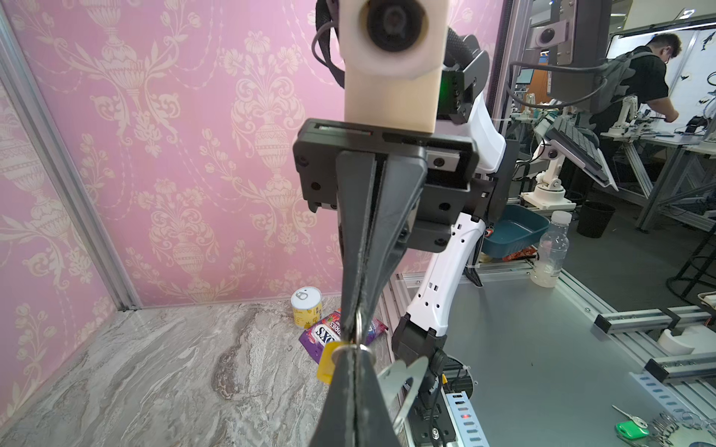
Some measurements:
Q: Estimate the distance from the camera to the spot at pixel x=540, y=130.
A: 56.5 cm
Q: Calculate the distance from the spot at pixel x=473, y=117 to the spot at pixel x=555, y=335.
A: 56.5 cm
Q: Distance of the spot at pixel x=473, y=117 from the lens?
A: 28.9 cm
